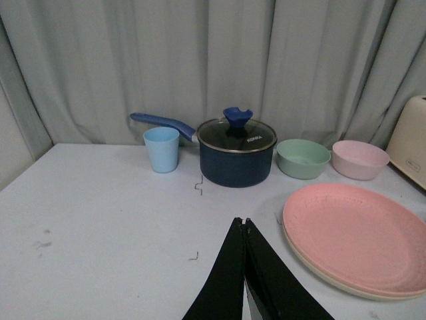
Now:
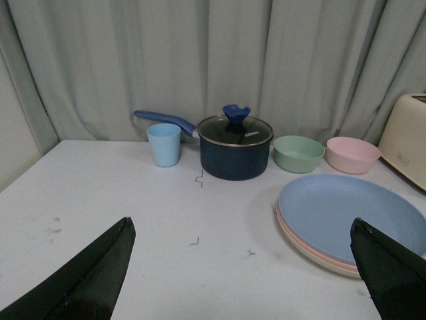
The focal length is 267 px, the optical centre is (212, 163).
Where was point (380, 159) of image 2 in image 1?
[389, 164]
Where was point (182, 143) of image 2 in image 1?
[180, 147]
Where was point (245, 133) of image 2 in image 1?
[247, 138]
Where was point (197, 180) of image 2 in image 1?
[196, 187]
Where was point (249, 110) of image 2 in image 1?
[251, 113]
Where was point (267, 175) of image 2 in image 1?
[271, 181]
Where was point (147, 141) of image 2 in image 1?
[144, 144]
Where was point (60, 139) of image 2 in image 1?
[54, 143]
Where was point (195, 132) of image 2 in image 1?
[194, 136]
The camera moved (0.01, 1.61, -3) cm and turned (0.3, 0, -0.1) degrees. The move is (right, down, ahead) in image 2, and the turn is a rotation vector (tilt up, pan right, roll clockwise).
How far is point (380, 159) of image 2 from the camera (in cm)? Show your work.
Match in image 1: (389, 164)
Lens distortion: small
With the camera's turn undone = (389, 164) rotated by (-0.3, 0, 0.1) degrees = (389, 166)
Disparity in x = 389 − 380 = 9 px, too small to triangulate
Depth by eye ≈ 67.6 cm
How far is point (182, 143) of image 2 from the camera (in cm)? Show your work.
Match in image 1: (180, 147)
Lens distortion: small
With the camera's turn undone = (180, 147) rotated by (-0.3, 0, 0.1) degrees = (180, 148)
Disparity in y = 148 − 143 = 5 px, too small to triangulate
Depth by eye ≈ 72.5 cm
